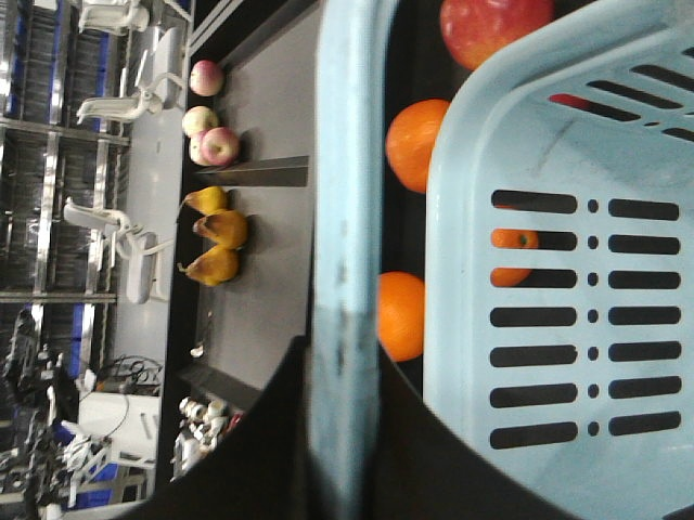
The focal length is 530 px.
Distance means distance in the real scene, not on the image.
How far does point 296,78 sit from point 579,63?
31.19 inches

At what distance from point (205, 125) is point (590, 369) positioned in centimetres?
111.1

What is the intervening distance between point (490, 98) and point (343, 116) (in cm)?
13.3

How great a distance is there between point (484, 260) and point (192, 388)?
1145 mm

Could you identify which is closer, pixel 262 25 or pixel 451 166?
pixel 451 166

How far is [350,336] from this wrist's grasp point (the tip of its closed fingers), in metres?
0.034

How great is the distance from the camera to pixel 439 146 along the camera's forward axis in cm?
22.0

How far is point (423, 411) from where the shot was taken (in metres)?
0.083

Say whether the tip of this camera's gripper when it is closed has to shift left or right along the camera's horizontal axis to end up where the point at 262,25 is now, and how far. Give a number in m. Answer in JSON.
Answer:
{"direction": "left", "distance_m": 0.143}

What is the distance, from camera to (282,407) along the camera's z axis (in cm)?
8.7

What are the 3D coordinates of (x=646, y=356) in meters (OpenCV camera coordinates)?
(0.149, 0.058, 0.259)

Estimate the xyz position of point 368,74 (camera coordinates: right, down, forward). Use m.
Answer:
(0.006, -0.028, 0.093)

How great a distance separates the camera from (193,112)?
1238 mm

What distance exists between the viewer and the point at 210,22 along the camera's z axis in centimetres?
116.7

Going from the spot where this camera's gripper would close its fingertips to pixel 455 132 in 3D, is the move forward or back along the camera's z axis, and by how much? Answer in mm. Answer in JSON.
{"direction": "forward", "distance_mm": 95}

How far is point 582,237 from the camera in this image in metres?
0.249

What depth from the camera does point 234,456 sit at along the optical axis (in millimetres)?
72

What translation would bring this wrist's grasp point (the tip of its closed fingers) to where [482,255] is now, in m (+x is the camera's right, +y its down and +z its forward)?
(0.062, -0.022, 0.107)

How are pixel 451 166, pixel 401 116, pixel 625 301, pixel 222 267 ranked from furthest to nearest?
pixel 222 267
pixel 401 116
pixel 625 301
pixel 451 166

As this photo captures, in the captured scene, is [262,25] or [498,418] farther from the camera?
[262,25]

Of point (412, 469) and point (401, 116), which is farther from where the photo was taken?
point (401, 116)

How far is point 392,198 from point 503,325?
396mm

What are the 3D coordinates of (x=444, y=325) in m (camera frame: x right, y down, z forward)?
(0.045, 0.037, 0.224)

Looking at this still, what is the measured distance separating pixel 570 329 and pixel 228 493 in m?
0.218

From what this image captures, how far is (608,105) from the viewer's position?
0.698ft

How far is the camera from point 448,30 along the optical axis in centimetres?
46.2

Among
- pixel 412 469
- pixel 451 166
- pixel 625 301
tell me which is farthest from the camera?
pixel 625 301
